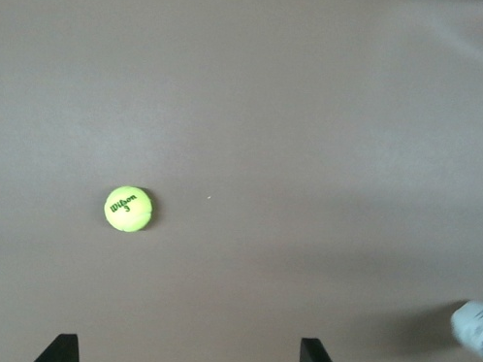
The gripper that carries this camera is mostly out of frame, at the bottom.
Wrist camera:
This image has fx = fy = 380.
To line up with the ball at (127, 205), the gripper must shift left.
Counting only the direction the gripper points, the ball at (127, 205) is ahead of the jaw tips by 384 mm.
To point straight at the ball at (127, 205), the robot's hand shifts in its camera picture up.
